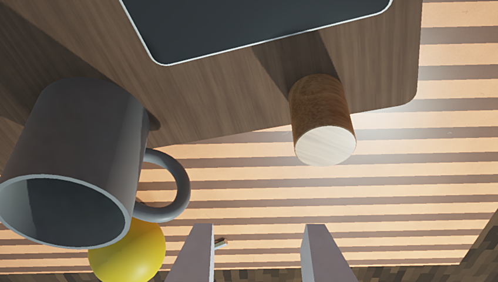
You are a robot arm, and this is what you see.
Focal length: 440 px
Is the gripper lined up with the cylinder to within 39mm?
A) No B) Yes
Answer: A
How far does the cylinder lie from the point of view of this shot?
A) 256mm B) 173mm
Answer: A
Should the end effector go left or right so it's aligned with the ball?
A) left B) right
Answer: A
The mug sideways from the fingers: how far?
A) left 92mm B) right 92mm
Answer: A
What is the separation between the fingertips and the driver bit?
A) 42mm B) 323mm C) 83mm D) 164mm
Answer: B
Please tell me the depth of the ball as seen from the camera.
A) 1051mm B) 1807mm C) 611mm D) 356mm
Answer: D
